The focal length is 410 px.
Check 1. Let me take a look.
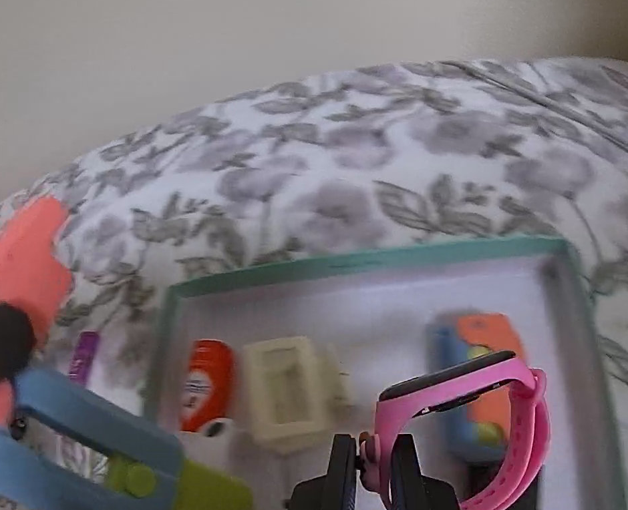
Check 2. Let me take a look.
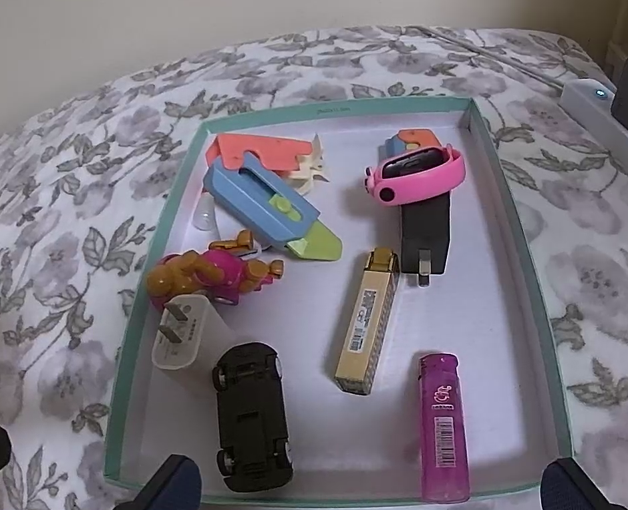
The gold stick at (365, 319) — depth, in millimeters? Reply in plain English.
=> It's roughly 207 mm from the lens.
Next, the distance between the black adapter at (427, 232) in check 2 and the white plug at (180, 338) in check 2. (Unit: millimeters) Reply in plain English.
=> My estimate is 140 mm.
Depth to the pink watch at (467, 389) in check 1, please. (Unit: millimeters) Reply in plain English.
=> Approximately 106 mm.
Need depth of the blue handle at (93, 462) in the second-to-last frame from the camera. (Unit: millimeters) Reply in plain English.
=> Depth: 223 mm.
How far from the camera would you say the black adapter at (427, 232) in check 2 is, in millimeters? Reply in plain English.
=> Looks like 217 mm.
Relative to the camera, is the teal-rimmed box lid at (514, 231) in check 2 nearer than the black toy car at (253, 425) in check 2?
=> No
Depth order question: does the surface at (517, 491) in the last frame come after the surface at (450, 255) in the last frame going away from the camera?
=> No
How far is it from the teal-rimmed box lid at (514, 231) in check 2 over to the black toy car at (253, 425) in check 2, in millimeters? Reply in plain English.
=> Estimated: 184 mm.
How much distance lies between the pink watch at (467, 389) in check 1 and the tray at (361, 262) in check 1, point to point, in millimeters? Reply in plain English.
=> roughly 123 mm
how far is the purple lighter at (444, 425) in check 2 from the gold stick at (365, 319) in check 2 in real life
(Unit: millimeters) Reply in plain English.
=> 69 mm
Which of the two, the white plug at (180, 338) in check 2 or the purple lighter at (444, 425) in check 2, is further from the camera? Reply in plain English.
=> The more distant is the white plug.
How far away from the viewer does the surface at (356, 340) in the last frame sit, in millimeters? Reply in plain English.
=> Roughly 201 mm from the viewpoint.
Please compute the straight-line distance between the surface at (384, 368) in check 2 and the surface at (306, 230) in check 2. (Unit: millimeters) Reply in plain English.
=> ~92 mm
